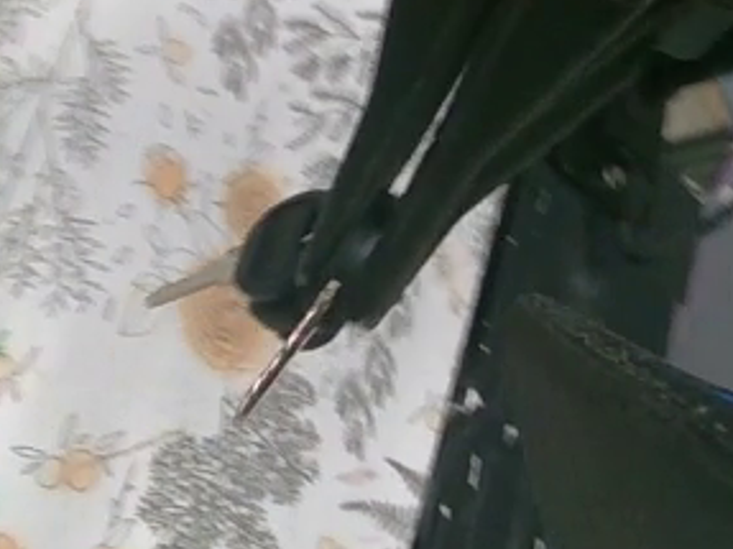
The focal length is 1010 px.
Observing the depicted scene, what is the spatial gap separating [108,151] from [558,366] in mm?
235

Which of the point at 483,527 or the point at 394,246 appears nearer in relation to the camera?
the point at 394,246

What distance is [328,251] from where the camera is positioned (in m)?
0.18

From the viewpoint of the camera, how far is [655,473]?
106mm

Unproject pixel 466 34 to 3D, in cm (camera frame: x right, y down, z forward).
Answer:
(1.5, -3.8, 15.8)

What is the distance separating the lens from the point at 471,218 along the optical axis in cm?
44.9

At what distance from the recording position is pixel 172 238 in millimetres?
345

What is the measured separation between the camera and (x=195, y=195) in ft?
1.16

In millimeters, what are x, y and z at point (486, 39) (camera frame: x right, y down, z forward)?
(18, -37, 158)

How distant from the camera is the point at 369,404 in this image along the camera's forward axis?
0.39m

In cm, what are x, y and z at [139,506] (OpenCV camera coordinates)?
(-7.4, 7.5, 32.3)

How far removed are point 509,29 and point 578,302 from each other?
1.139ft

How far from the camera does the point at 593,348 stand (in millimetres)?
123

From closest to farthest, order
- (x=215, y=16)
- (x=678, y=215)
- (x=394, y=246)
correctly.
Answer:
(x=394, y=246) < (x=215, y=16) < (x=678, y=215)

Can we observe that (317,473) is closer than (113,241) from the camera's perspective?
No

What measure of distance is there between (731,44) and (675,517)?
1.403 ft

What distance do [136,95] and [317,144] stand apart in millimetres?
82

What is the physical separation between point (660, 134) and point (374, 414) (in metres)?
0.25

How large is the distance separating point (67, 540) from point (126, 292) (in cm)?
8.1

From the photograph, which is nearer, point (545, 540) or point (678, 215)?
point (545, 540)

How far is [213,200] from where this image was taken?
35.9cm

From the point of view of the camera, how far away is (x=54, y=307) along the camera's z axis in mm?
312

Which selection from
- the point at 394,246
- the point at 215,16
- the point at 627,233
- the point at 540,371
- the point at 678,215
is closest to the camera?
the point at 540,371
